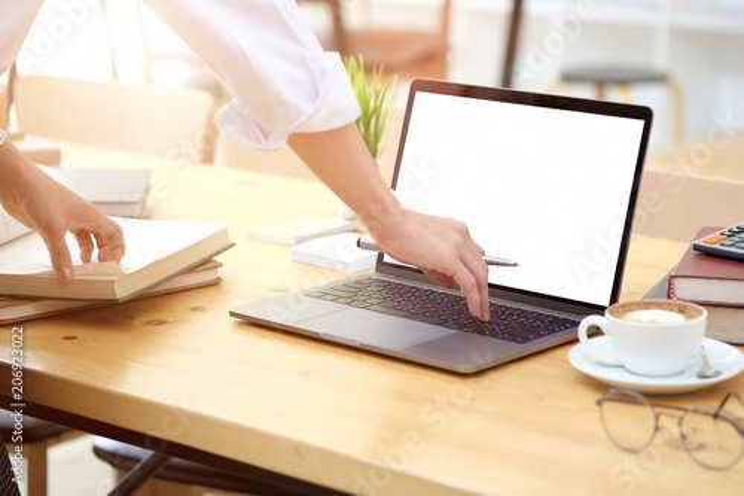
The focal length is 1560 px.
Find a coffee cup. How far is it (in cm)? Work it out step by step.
Pixel: (648, 335)
Endpoints: (579, 338), (704, 332)
Size in the image = √((704 − 579)² + (338 − 332)²) = 125 px
Real size ≈ 10.3 cm
Distance = focal length × real size / size in the image = 1560 × 10.3 / 125 = 128.5 cm
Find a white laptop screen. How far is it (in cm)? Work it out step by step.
Pixel: (526, 188)
Endpoints: (409, 125), (621, 239)
Size in the image = √((621 − 409)² + (239 − 125)²) = 241 px
Real size ≈ 23.4 cm
Distance = focal length × real size / size in the image = 1560 × 23.4 / 241 = 151.5 cm
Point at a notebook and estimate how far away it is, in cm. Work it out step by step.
Pixel: (511, 210)
Endpoints: (332, 341), (648, 109)
Size in the image = √((648 − 332)² + (341 − 109)²) = 392 px
Real size ≈ 37.7 cm
Distance = focal length × real size / size in the image = 1560 × 37.7 / 392 = 150.0 cm
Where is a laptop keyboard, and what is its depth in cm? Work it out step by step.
Pixel: (444, 310)
Endpoints: (310, 292), (575, 325)
Size in the image = √((575 − 310)² + (325 − 292)²) = 267 px
Real size ≈ 25.4 cm
Distance = focal length × real size / size in the image = 1560 × 25.4 / 267 = 148.4 cm
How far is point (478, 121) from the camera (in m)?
1.575
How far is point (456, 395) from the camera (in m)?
1.284
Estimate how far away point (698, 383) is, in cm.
126.6
